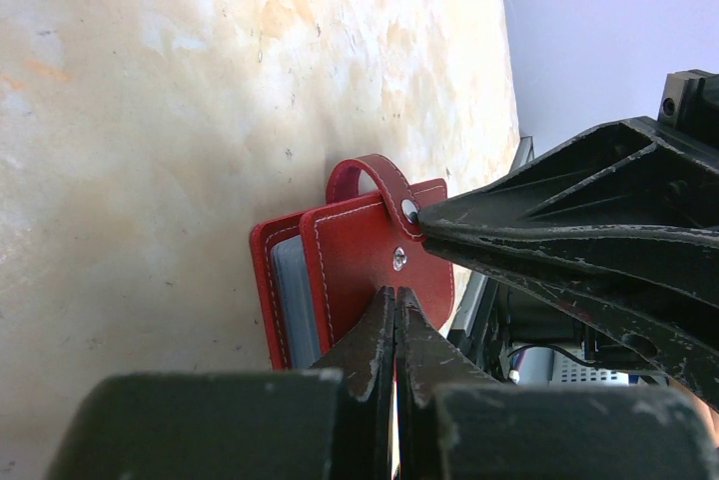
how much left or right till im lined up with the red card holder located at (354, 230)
1.2 cm left

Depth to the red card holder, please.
around 13.3 cm

